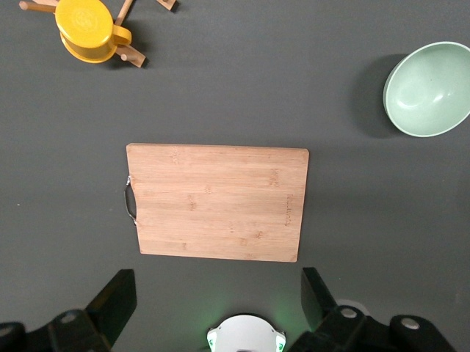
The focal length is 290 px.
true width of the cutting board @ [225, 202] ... 33 cm.
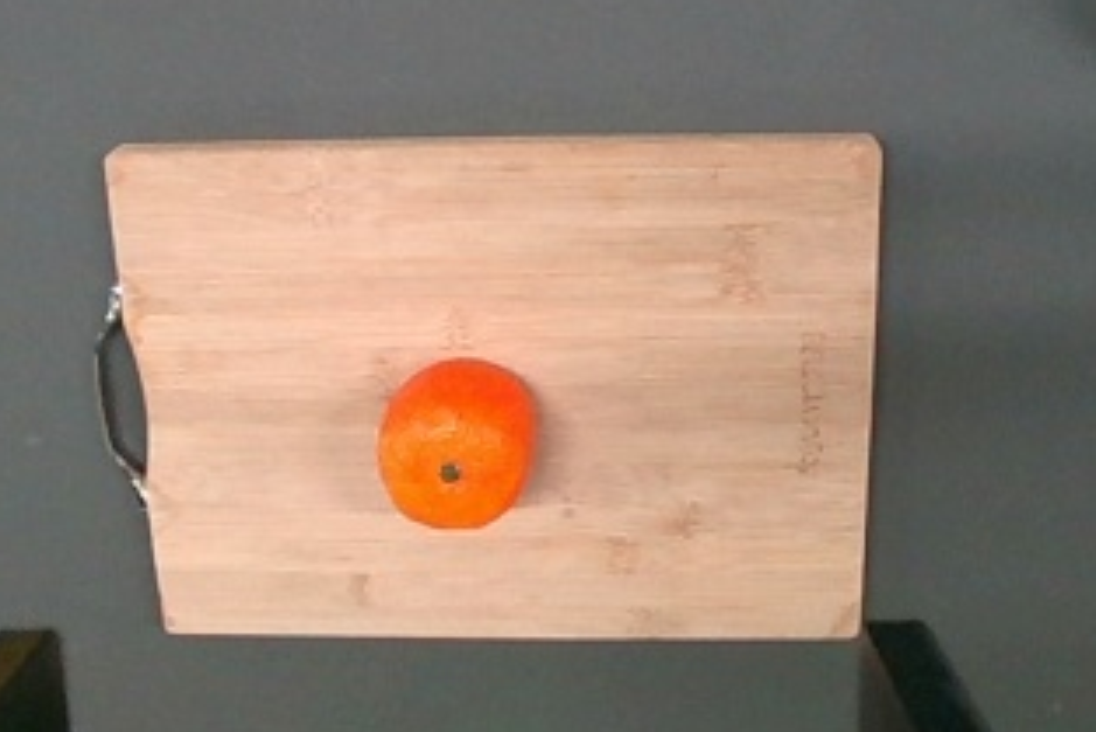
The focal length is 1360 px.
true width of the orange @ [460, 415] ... 6 cm.
